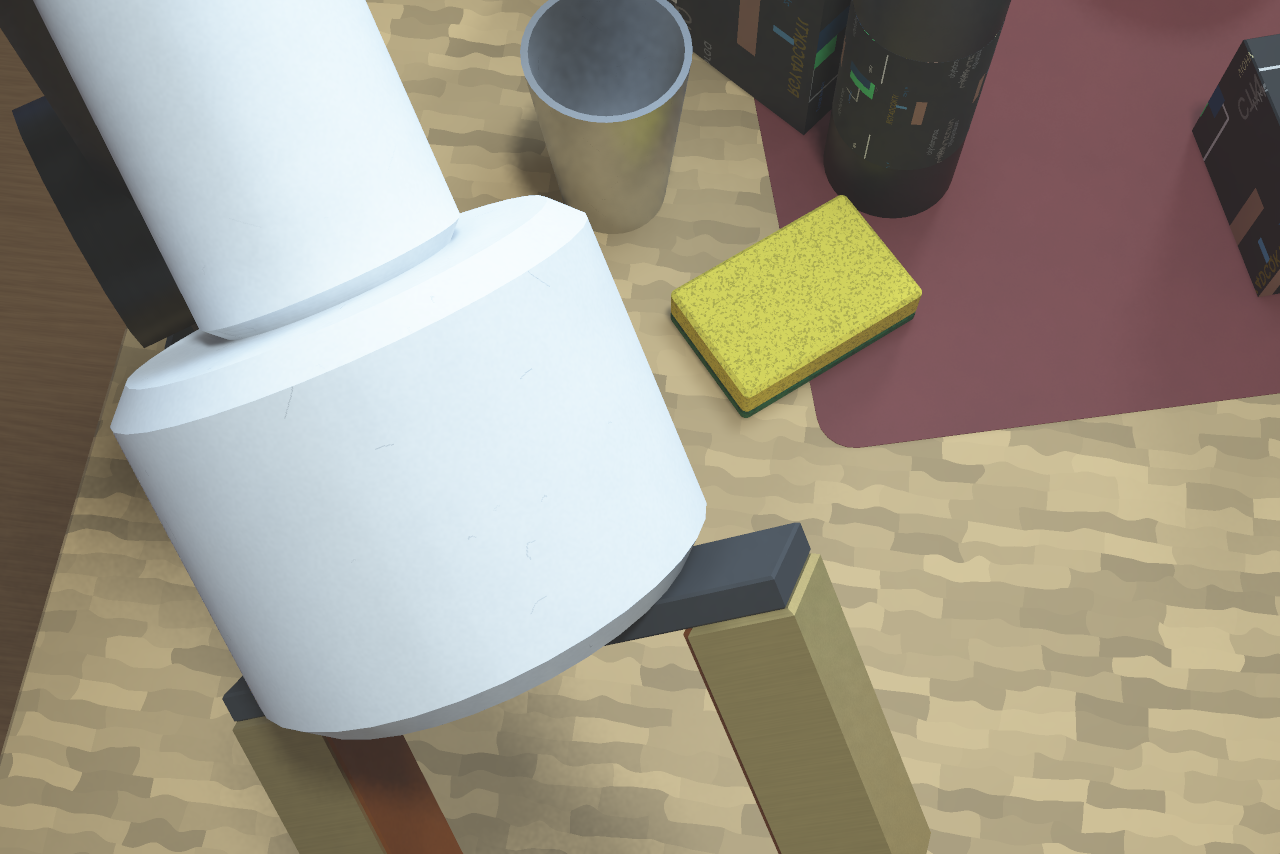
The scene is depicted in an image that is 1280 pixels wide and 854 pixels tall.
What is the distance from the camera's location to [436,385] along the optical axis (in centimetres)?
21.2

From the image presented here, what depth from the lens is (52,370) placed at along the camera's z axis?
1639 mm

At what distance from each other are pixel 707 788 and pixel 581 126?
262 millimetres

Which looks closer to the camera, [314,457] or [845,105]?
[314,457]

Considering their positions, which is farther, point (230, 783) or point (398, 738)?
point (230, 783)

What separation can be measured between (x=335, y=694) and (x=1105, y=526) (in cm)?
46.6

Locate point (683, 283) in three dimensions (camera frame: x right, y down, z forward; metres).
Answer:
(0.019, -0.064, 0.674)

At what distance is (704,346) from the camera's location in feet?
2.099

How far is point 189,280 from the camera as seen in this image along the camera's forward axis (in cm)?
23.0

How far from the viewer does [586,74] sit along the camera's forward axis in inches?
25.72

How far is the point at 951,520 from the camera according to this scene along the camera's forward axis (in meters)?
0.629

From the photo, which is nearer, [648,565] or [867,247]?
[648,565]

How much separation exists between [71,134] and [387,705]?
272 mm

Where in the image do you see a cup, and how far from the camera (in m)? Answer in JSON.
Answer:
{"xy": [609, 80], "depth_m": 0.660}

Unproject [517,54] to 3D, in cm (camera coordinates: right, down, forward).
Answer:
(-5.9, -17.8, 72.3)

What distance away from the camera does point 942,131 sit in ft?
2.051

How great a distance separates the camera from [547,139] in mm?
628

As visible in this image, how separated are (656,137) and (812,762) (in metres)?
0.407
